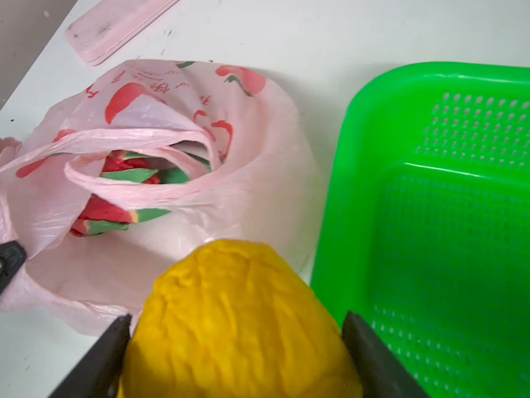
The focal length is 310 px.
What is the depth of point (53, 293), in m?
0.225
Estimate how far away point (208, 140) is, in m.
0.203
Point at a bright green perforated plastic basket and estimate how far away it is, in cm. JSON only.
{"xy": [497, 250], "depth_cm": 25.4}
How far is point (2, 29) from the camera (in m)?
0.533
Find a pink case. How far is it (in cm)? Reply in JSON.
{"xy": [127, 11], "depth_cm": 47.4}
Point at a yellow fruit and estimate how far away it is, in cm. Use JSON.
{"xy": [238, 359], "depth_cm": 6.8}
